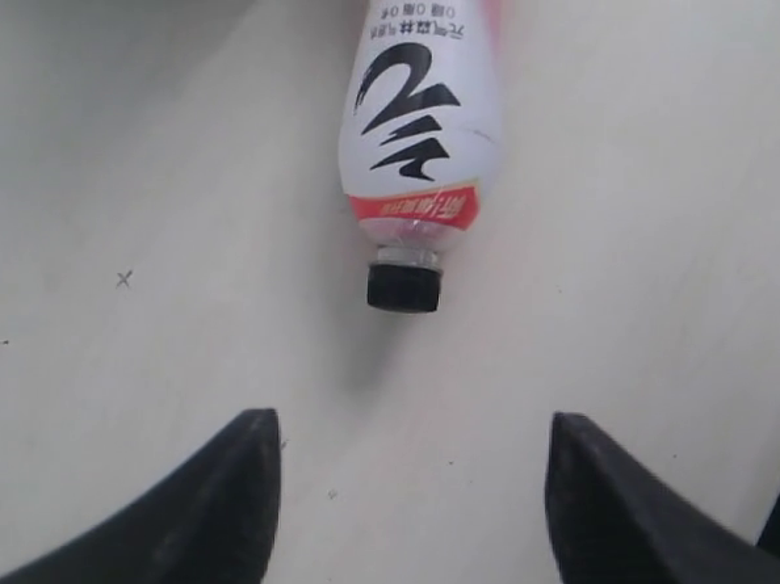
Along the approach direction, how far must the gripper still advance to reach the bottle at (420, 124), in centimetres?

14.4 centimetres

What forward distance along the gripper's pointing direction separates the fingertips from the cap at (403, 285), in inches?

5.5 inches

